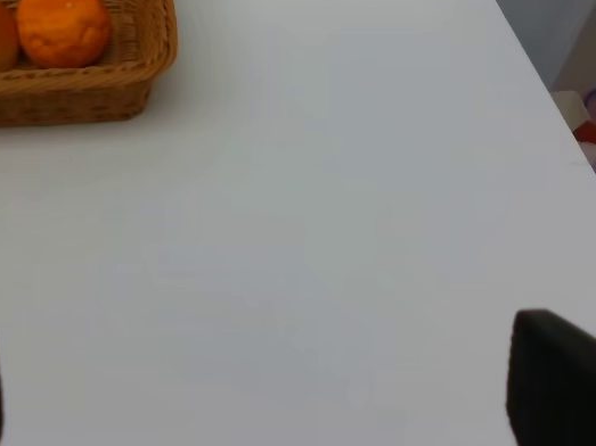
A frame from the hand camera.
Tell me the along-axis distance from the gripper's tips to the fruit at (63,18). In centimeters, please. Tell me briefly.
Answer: 42.4 centimetres.
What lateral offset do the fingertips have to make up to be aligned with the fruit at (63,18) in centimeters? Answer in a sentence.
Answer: My estimate is 12.8 centimetres left.
